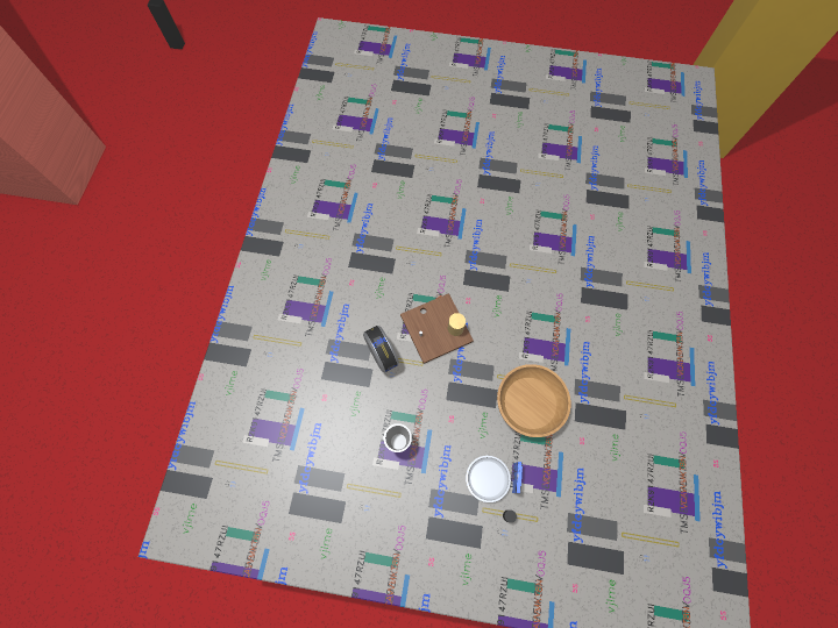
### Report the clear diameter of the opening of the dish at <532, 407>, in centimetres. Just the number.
12.3

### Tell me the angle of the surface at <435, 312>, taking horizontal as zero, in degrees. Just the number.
0

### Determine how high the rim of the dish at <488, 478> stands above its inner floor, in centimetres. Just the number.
1.0

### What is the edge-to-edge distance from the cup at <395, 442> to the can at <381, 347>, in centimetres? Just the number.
10.0

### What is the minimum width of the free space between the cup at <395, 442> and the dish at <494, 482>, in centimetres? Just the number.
11.3

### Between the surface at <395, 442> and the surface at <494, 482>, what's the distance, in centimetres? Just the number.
18.9

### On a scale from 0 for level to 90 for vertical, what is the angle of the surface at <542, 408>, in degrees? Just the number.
0

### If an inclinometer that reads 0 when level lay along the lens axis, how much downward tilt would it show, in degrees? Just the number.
69

